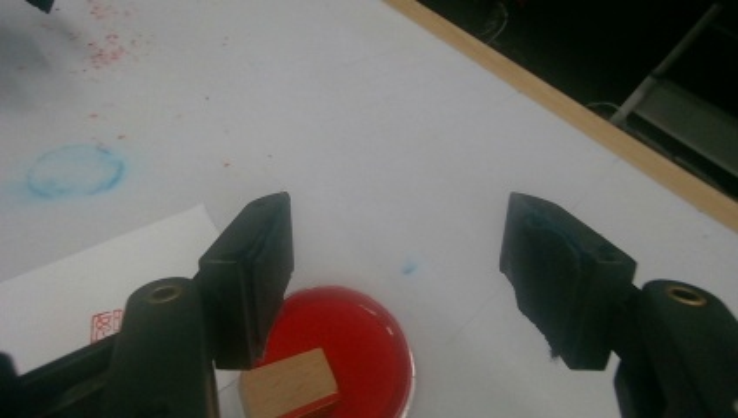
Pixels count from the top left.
> the depth at the surface at 540,190?
about 0.305 metres
> Estimate the camera's range to the surface at 436,375.
about 0.193 metres
> How far away from the viewer does the surface at 387,74 sit?
about 0.372 metres
> How far does the camera sit from the surface at 230,208?
about 0.232 metres
> By how much does the camera's distance to the surface at 159,32 exceed its distance to the surface at 192,234?
about 0.122 metres
> Let me check the distance from the surface at 540,190 to the surface at 451,42.
about 0.265 metres
> Distance of the surface at 451,42 from camera < 0.7 metres?
yes
